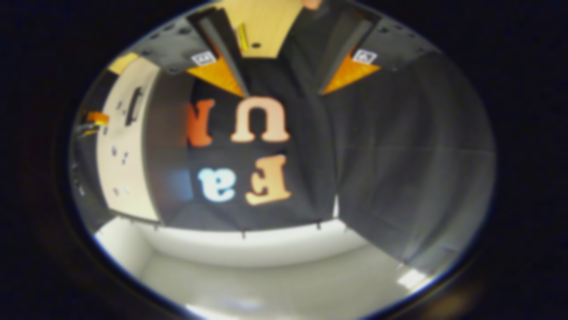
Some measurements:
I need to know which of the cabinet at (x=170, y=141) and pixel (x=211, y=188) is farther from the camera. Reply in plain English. Pixel (x=211, y=188).
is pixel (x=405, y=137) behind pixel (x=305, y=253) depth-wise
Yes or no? No
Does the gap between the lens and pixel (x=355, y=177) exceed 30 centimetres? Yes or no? Yes
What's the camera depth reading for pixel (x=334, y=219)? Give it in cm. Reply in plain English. Pixel (x=334, y=219) sits about 105.5 centimetres away.
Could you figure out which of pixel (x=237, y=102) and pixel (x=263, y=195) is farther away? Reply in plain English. Pixel (x=263, y=195), I'd say.
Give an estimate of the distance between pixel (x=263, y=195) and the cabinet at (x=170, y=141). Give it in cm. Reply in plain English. roughly 64.6 centimetres
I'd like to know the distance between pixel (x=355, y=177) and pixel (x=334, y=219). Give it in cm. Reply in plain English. It's about 55.8 centimetres.
